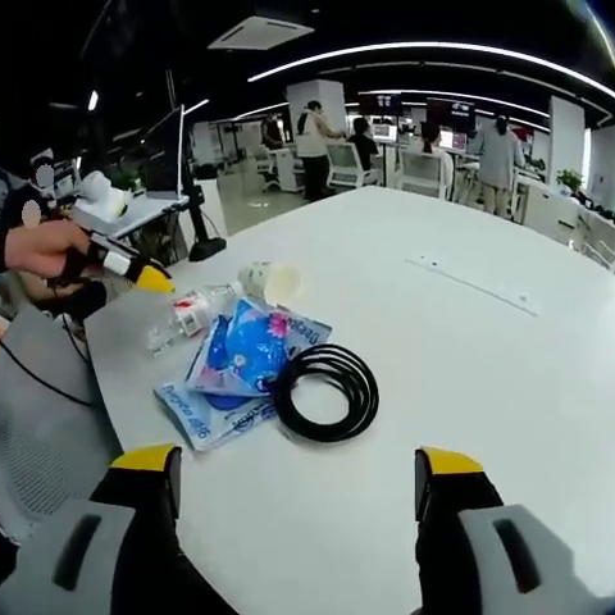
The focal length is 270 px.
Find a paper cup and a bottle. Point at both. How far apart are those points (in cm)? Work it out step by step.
Paper cup: pixel (273, 282), depth: about 40.6 cm
Bottle: pixel (191, 314), depth: about 36.8 cm
Gap across the image: about 12.6 cm
Depth gap = 40.6 - 36.8 = 3.8 cm
Distance = sqrt(gap across the image^2 + depth gap^2) = sqrt(12.6^2 + 3.8^2) = 13.2 cm
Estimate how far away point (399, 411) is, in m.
0.262
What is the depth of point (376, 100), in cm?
255.2
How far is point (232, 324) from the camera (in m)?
0.342
